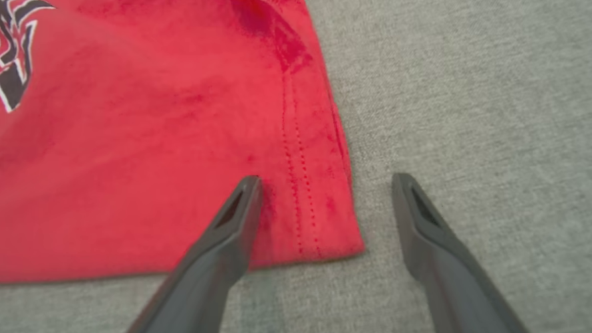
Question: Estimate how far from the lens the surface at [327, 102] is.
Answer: 0.118 m

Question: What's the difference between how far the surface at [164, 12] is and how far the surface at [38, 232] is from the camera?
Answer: 0.044 m

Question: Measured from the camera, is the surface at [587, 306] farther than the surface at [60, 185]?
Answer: No

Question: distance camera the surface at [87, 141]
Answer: 0.141 m

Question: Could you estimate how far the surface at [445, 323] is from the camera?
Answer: 0.067 m

